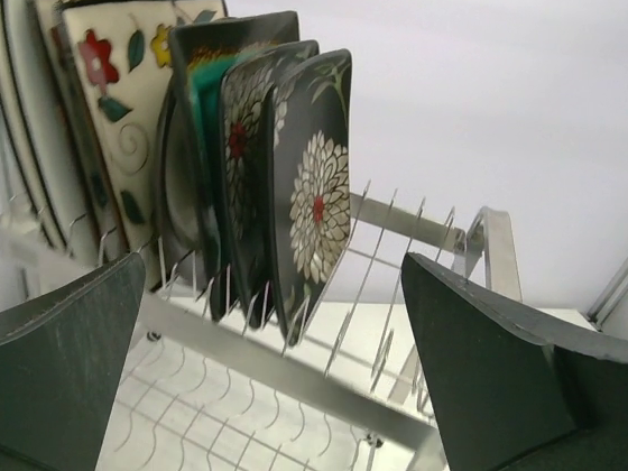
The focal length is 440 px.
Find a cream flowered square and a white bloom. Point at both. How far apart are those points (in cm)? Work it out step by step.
Cream flowered square: pixel (116, 117), depth ≈ 30.1 cm
White bloom: pixel (317, 199), depth ≈ 40.3 cm
Difference in the image plane ≈ 15.7 cm
Depth difference = 40.3 - 30.1 = 10.2 cm
Distance = √(difference in the image plane² + depth difference²) = √(15.7² + 10.2²) = 18.7 cm
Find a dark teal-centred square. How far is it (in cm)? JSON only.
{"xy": [209, 105], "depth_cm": 27.9}
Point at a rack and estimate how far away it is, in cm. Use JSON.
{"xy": [252, 351], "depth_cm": 27.9}
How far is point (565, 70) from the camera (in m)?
0.693
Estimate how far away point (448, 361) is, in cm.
11.2
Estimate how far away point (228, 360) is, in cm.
29.0
